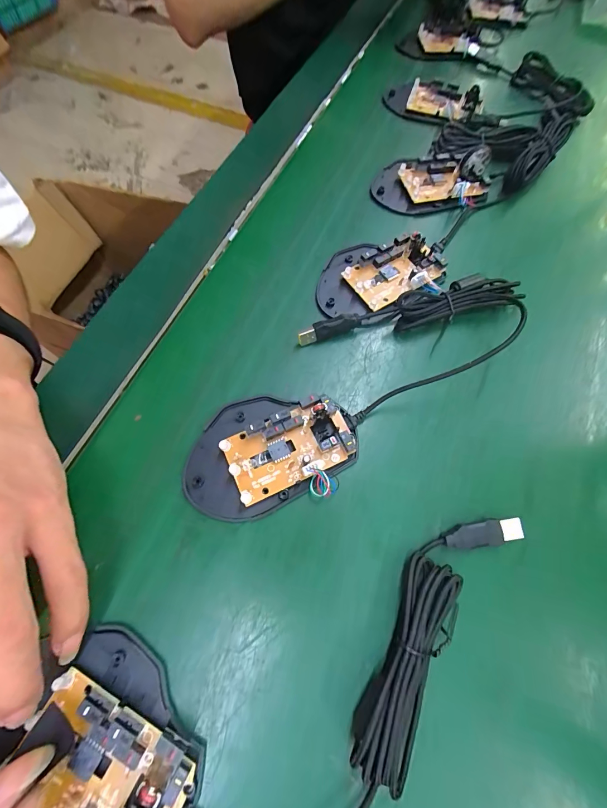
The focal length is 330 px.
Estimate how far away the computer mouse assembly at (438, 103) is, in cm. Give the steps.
Edges: (382, 96), (482, 109)
True span: about 10.8 cm
Span in the image = sqrt((482 - 382)^2 + (109 - 96)^2) = 101 px
Depth = focal length * true span / span in the image = 330 * 10.8 / 101 = 35.3 cm
